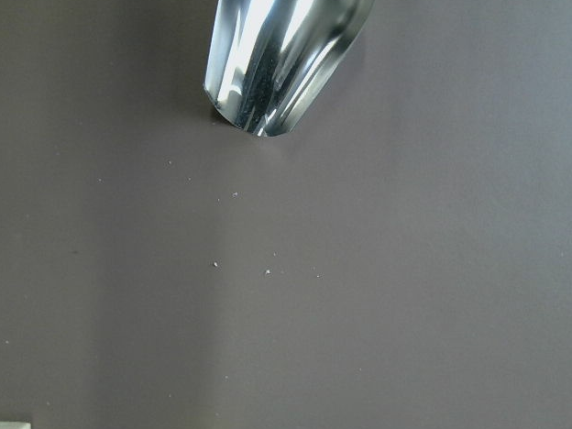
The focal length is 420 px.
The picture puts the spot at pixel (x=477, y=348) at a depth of 32.5 cm.
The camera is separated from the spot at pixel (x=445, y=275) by 32.2 cm.
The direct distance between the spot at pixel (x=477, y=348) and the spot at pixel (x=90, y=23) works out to 38.0 cm.
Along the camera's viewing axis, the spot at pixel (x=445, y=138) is 31.5 cm out.
